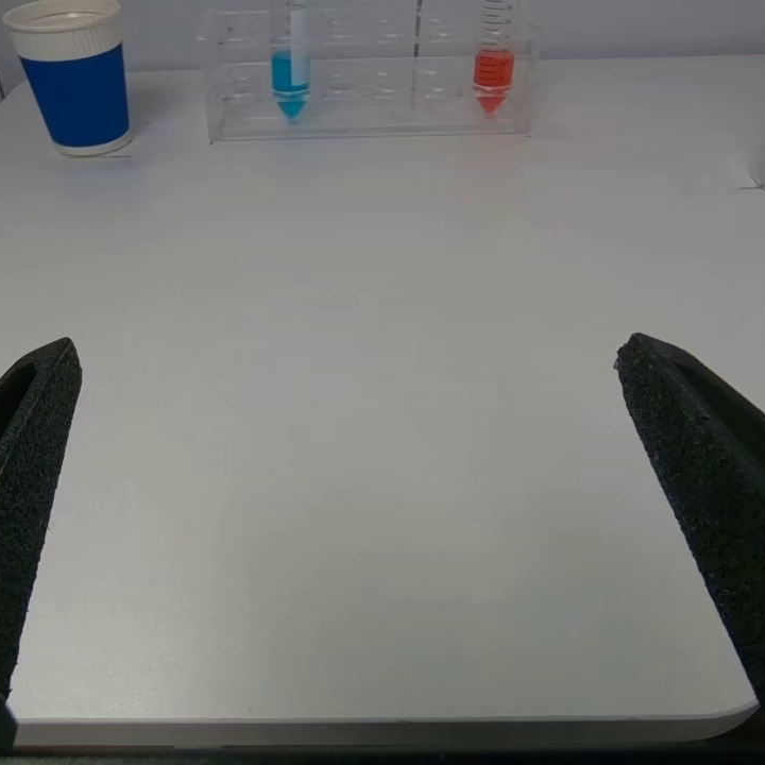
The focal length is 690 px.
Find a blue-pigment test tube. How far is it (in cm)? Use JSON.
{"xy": [293, 70], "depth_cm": 50.2}
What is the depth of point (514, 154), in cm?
48.7
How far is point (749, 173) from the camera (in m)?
0.455
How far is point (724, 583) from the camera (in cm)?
9.0
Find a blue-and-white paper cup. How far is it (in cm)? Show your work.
Position in the image: (95, 123)
Edges: (29, 80), (123, 73)
Size in the image = √((123 − 29)² + (80 − 73)²) = 94 px
Actual size ≈ 6.3 cm
Distance from the camera = focal length × actual size / size in the image = 690 × 6.3 / 94 = 46.2 cm
